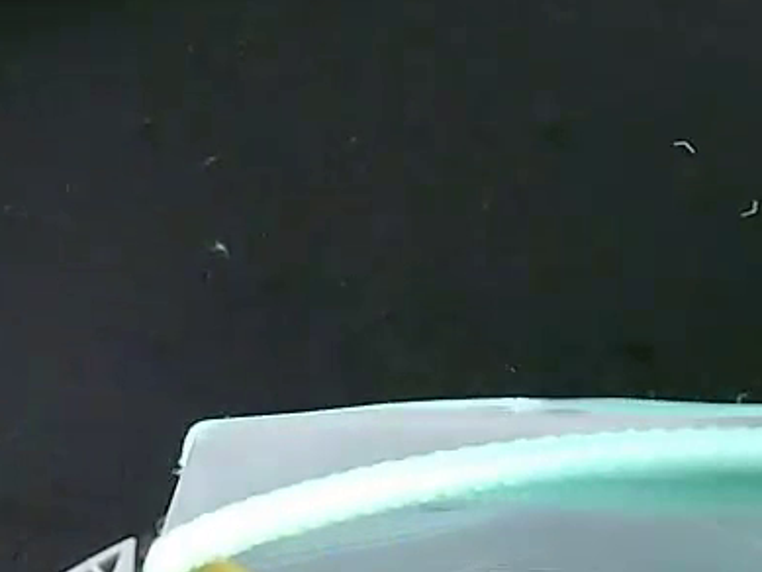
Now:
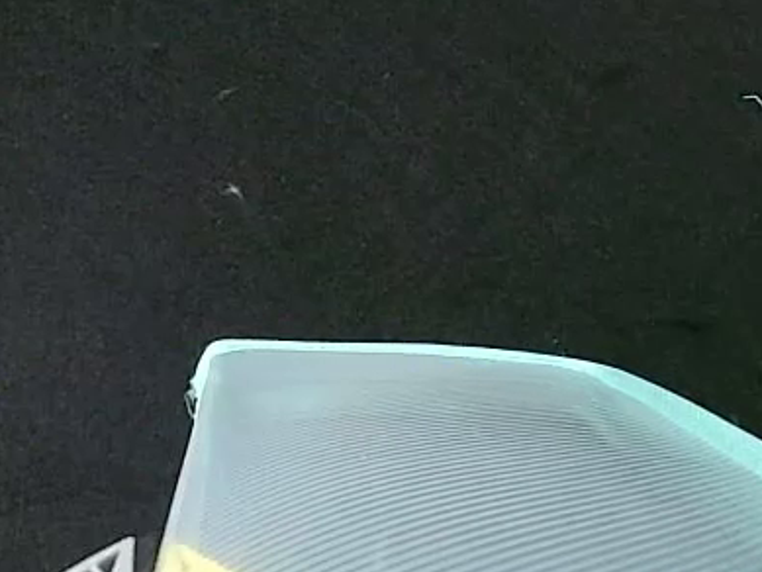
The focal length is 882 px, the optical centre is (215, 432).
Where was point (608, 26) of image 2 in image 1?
[552, 85]
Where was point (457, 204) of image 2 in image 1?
[422, 251]
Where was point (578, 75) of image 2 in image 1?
[527, 130]
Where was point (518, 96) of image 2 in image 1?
[473, 152]
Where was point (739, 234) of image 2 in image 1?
[677, 266]
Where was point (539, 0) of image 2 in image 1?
[490, 65]
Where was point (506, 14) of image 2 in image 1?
[460, 79]
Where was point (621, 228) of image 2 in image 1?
[570, 265]
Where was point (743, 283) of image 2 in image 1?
[681, 309]
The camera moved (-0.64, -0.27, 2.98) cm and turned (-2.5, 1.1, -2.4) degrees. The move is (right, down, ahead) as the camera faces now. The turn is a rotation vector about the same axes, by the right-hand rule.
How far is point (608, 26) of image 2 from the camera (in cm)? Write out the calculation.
Same point in image 1: (552, 85)
Lens distortion: small
With the camera's turn undone = (552, 85) rotated by (2.5, -1.1, 2.4) degrees = (554, 57)
Parallax in x = 554 - 608 = -54 px
Pixels from centre = 554 - 215 = 339 px
Depth = (focal length · move right - pixels from centre · move ahead) / parallax = (882 · (-0.64) - 339 · 2.98) / (-54) = (-564.48 - 1010.22) / (-54) = -1574.7 / (-54) = 29.2 cm
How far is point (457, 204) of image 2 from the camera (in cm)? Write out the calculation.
Same point in image 1: (422, 251)
Lens distortion: small
With the camera's turn undone = (422, 251) rotated by (2.5, -1.1, 2.4) degrees = (414, 220)
Parallax in x = 414 - 457 = -43 px
Pixels from centre = 414 - 215 = 199 px
Depth = (focal length · move right - pixels from centre · move ahead) / parallax = (882 · (-0.64) - 199 · 2.98) / (-43) = (-564.48 - 593.02) / (-43) = -1157.5 / (-43) = 26.9 cm
